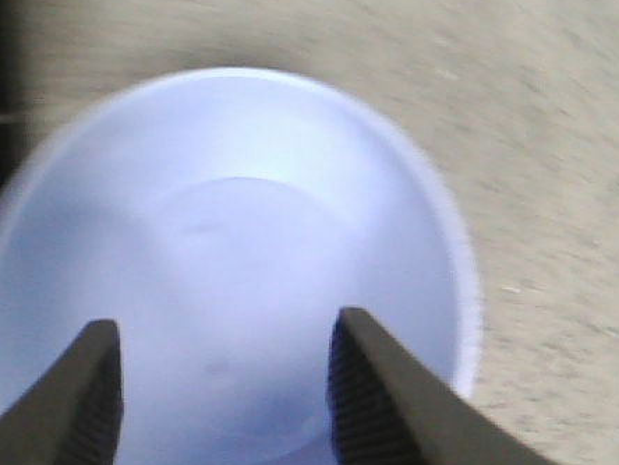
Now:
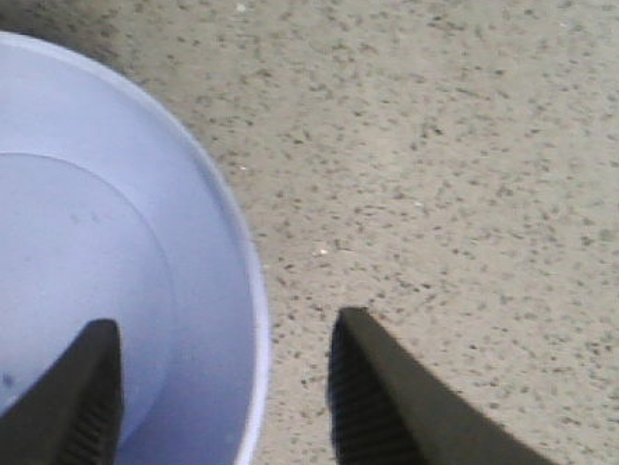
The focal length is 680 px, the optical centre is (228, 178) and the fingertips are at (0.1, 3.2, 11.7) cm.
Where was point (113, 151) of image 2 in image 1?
[339, 179]
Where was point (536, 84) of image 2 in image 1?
out of view
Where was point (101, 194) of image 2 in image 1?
[322, 217]
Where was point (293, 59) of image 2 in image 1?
[492, 118]
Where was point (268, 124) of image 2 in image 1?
[466, 173]
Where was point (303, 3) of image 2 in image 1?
[503, 73]
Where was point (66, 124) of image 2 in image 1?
[302, 154]
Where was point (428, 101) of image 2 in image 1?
out of view
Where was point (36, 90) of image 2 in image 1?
[284, 123]
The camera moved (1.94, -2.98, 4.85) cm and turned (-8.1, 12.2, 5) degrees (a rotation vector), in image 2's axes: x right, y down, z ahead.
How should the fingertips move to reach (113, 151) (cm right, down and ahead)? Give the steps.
Same point in image 1: (339, 179)
Lens distortion: small
Corrected for the turn = (339, 179) rotated by (8.1, -12.2, -5) degrees = (189, 79)
Disparity in x = 189 - 113 = 76 px
Pixels from centre = 189 - 228 = -39 px
Depth = (focal length * move right - pixels from centre * move ahead) / disparity = (680 * 1.94 - (-39) * 4.85) / 76 = (1319.2 - (-189.15)) / 76 = 1508.35 / 76 = 19.8 cm
Right of the camera = (x - centre x) * depth / focal length = (113 - 228) * 19.8 / 680 = -3.3 cm
Down from the camera = (y - centre y) * depth / focal length = (151 - 178) * 19.8 / 680 = -0.8 cm
Offset = (right, down, depth) - fingertips = (-3.3, -0.8, 19.8) - (0.1, 3.2, 11.7) = (-3.4, -4.0, 8.1) cm
Is that point where the fingertips would close? no
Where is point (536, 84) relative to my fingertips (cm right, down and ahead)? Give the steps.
Same point in image 1: out of view, so can't triangulate
Depth by eye ~ 25.2 cm
Right of the camera = (x - centre x) * depth / focal length = (536 - 228) * 25.2 / 680 = 11.4 cm
Down from the camera = (y - centre y) * depth / focal length = (84 - 178) * 25.2 / 680 = -3.5 cm
Offset = (right, down, depth) - fingertips = (11.4, -3.5, 25.2) - (0.1, 3.2, 11.7) = (11.3, -6.7, 13.5) cm
Is that point where the fingertips would close? no
